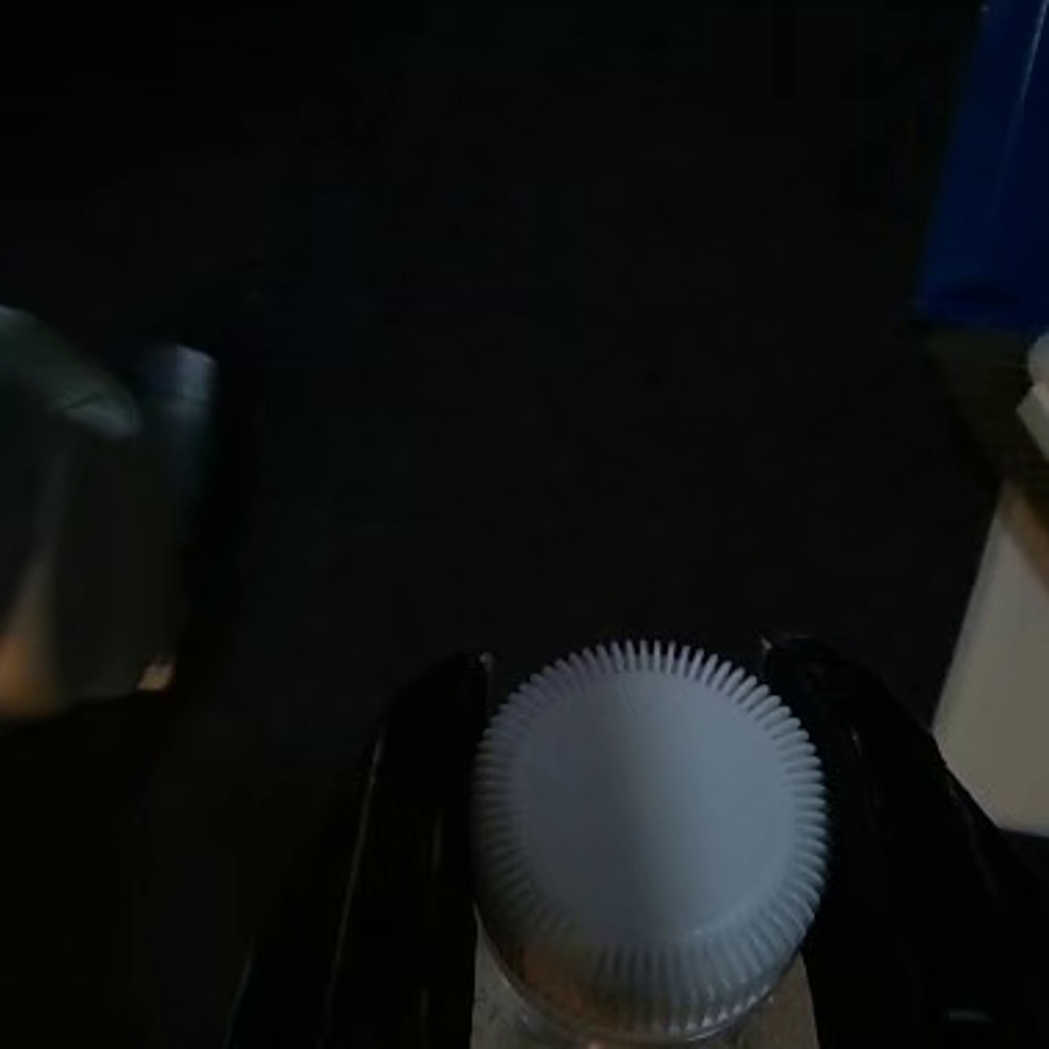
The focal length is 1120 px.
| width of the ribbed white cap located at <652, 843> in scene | 0.024 m |
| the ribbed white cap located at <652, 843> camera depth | 0.076 m |
